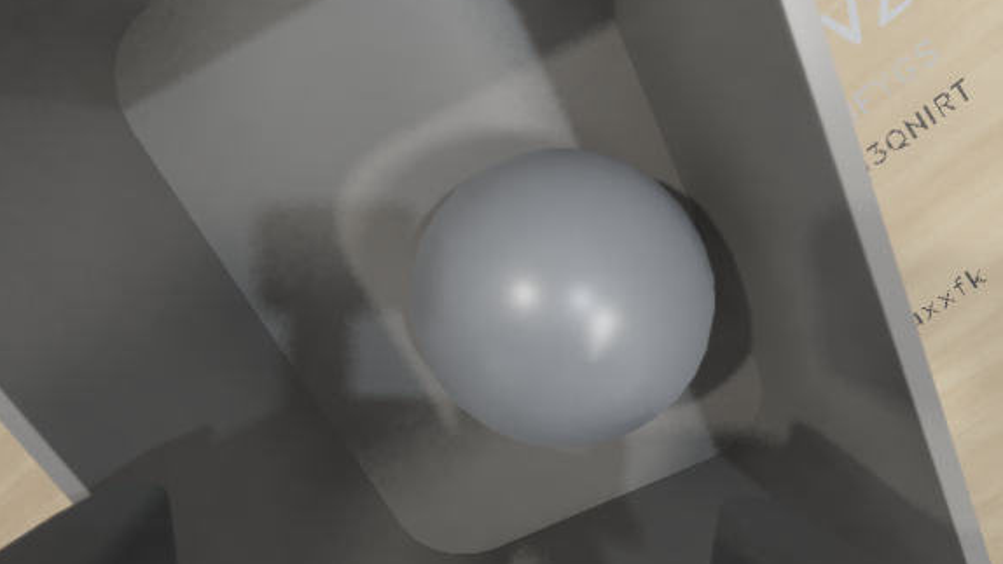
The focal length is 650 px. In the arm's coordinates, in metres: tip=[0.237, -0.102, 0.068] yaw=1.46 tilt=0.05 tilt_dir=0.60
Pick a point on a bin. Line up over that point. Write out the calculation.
Bin: at (276, 159)
Going straight down, the gripper lands at: (439, 378)
Error right in the image ≈ -0.036 m
Error up in the image ≈ 0.036 m
Image right, in the arm's axes = (cos(yaw), sin(yaw)) = (cos(1.46), sin(1.46)) = (0.111, 0.994)
Image up, in the arm's axes = (-sin(yaw), cos(yaw)) = (-0.994, 0.111)
Move = error right × image right + error up × image up = -0.036 × (0.111, 0.994) + 0.036 × (-0.994, 0.111) = (-0.040, -0.032) m
New position = tip + move = (0.237, -0.102) + (-0.040, -0.032) = (0.197, -0.134) m
Length of the move = √((-0.040)² + (-0.032)²) = 0.051 m
Already lined up (within 0.02 m)? 0.051 ≥ 0.02, so no
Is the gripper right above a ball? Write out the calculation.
Ball: at (563, 297)
Going straight down, the gripper lands at: (439, 378)
Error right in the image ≈ 0.018 m
Error up in the image ≈ 0.027 m
Image right, in the arm's axes = (cos(yaw), sin(yaw)) = (cos(1.46), sin(1.46)) = (0.111, 0.994)
Image up, in the arm's axes = (-sin(yaw), cos(yaw)) = (-0.994, 0.111)
Move = error right × image right + error up × image up = 0.018 × (0.111, 0.994) + 0.027 × (-0.994, 0.111) = (-0.025, 0.021) m
New position = tip + move = (0.237, -0.102) + (-0.025, 0.021) = (0.212, -0.081) m
Length of the move = √((-0.025)² + 0.021²) = 0.033 m
Lined up (within 0.02 m)? 0.033 ≥ 0.02, so no
